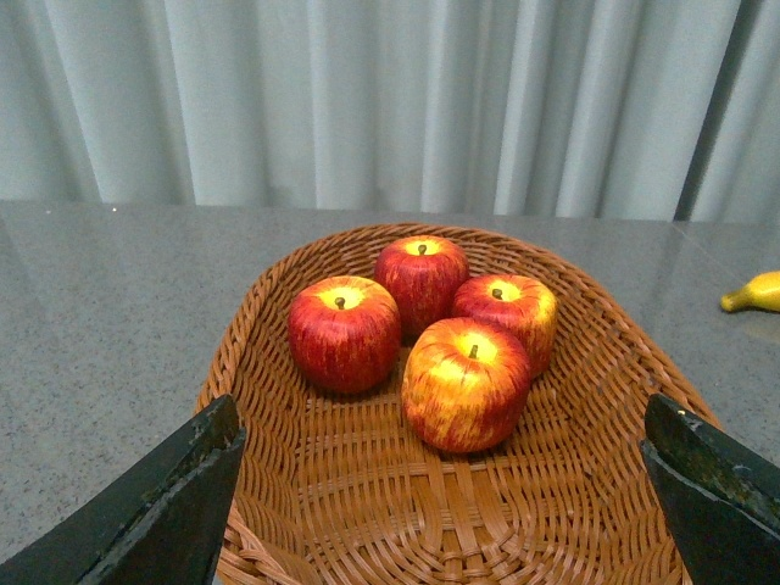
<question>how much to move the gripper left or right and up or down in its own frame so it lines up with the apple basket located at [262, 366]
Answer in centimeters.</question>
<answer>8.2 centimeters left, then 10.5 centimeters down</answer>
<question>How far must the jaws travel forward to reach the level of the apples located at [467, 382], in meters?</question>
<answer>0.112 meters</answer>
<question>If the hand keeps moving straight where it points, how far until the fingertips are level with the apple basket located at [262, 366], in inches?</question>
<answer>5.8 inches</answer>
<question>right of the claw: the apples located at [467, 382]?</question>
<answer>yes</answer>
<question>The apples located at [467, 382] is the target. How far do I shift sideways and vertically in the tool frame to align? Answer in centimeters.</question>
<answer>3.0 centimeters right, then 8.7 centimeters down</answer>
